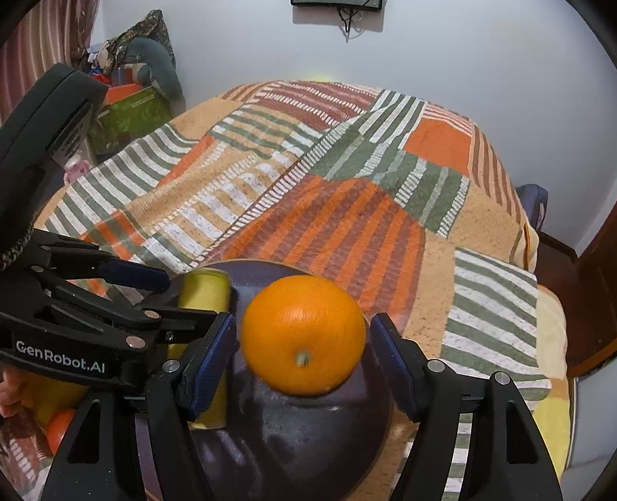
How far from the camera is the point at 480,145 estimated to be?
1.228 ft

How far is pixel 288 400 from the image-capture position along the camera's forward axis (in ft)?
0.422

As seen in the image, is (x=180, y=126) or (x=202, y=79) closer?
(x=180, y=126)

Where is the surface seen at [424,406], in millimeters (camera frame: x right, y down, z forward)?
(37, 48, 58)

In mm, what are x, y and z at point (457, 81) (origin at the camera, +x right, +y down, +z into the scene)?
(692, -782, 769)

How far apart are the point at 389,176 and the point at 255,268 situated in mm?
190

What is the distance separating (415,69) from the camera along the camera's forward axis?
2.650 ft

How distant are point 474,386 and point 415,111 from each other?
514 millimetres

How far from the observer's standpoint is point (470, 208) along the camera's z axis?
0.276 m

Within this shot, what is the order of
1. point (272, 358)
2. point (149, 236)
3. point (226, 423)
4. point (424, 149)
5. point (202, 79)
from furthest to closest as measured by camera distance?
point (202, 79)
point (424, 149)
point (149, 236)
point (226, 423)
point (272, 358)

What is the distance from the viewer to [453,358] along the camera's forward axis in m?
0.147

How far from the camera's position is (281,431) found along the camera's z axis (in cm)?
11.5

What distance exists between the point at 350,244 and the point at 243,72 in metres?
1.289

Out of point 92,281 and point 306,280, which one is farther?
point 92,281

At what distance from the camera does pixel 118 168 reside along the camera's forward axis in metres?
0.265

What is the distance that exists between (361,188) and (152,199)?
23.9 cm

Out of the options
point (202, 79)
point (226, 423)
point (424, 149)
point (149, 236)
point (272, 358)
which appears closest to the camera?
point (272, 358)

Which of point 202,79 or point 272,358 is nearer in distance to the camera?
point 272,358

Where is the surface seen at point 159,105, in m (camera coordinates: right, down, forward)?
(-0.894, -0.895, 1.090)

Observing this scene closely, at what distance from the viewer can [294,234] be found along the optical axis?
228 mm

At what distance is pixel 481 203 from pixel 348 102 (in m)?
0.301

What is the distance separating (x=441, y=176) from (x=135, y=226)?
1.259 feet

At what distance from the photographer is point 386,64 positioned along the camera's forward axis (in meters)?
0.838
